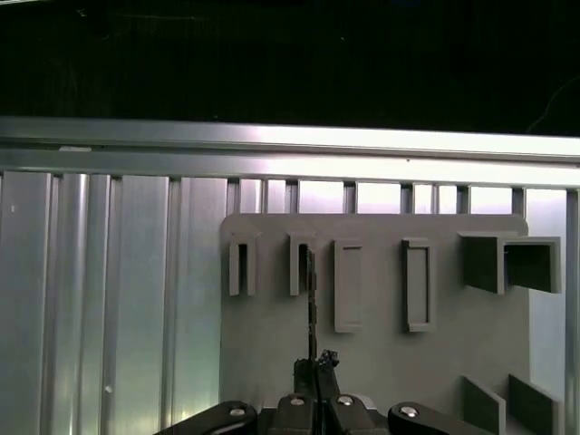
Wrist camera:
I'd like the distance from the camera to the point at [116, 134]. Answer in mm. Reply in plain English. 238 mm from the camera.
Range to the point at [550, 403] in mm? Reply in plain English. Roughly 205 mm from the viewpoint.
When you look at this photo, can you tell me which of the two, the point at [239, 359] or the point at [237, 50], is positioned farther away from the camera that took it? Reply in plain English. The point at [237, 50] is further away.
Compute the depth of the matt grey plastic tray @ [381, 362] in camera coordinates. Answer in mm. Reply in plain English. 237 mm.
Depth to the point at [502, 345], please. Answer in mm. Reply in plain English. Around 239 mm.
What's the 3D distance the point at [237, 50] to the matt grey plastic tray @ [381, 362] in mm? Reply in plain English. approx 1007 mm
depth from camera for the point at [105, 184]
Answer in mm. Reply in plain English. Close to 239 mm.
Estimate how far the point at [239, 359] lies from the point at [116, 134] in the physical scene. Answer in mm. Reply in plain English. Best guess: 170 mm.
